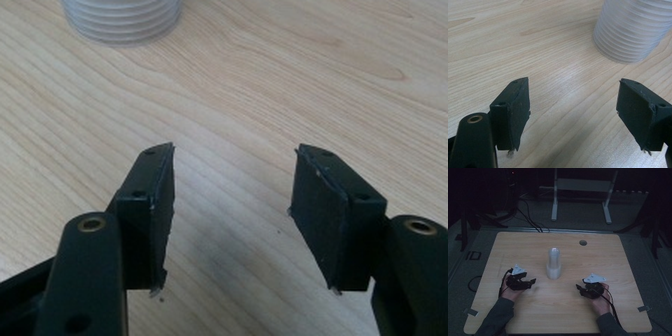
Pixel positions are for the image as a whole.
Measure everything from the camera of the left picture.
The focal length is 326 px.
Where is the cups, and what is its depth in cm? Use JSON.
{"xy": [120, 6], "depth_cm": 16.5}
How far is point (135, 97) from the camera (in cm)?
16.6
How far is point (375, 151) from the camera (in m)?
0.158
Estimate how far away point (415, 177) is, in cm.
15.2
